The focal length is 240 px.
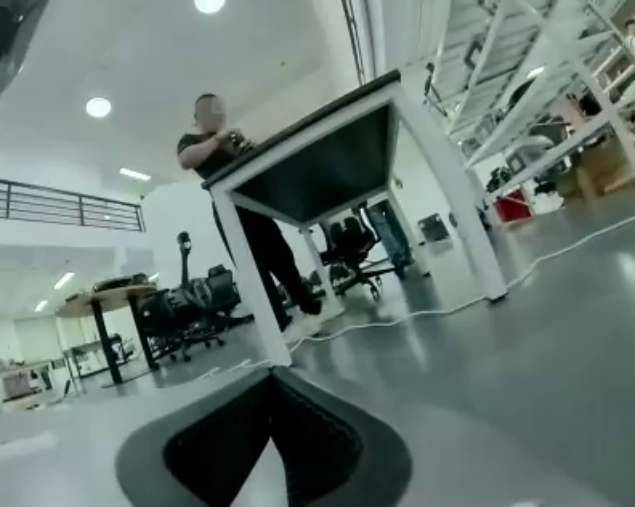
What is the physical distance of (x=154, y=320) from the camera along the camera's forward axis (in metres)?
1.825

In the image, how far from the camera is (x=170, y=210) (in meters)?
4.687

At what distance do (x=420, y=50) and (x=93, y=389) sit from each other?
226.92 inches

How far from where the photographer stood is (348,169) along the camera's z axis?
1264mm

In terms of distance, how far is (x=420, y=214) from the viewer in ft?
19.402

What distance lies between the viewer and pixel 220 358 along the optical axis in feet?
4.591

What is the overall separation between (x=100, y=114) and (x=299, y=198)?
17.608 feet

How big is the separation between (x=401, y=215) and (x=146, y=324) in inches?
92.79

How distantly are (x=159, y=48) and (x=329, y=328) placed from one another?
6.300 meters

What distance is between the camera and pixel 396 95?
0.691 m

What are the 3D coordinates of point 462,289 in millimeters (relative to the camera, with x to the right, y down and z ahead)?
(580, 141, 919)

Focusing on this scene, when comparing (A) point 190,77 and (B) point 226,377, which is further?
(A) point 190,77

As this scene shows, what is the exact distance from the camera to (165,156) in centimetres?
669.6

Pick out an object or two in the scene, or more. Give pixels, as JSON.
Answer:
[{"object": "person", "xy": [262, 251]}]

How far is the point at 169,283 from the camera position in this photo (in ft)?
14.655

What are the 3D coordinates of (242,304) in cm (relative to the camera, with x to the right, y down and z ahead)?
(-131.3, 91.2, 413.0)

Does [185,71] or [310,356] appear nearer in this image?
[310,356]

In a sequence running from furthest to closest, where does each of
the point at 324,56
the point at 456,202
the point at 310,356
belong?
the point at 324,56 → the point at 310,356 → the point at 456,202
